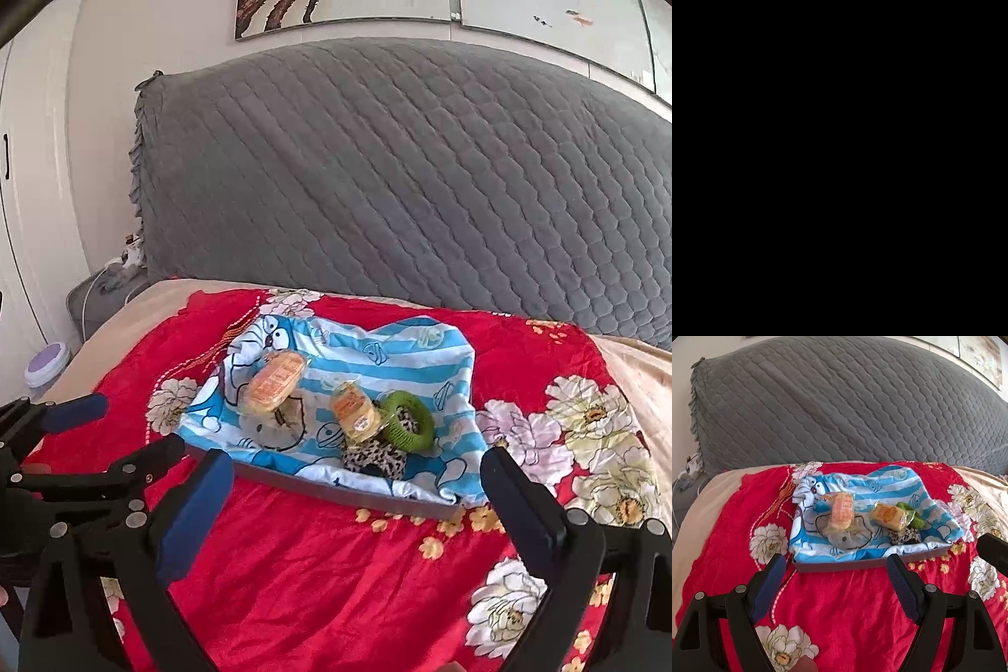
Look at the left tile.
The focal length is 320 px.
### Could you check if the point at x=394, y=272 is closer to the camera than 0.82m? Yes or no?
yes

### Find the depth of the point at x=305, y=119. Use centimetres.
Depth: 53.9cm.

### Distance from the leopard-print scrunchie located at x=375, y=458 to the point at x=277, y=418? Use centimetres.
I'd say 11.6cm.

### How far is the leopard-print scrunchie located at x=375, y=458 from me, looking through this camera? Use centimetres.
Roughly 27.9cm.

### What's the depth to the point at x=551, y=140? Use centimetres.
That's 41.7cm.

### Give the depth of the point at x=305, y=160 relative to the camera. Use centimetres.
The depth is 57.4cm.

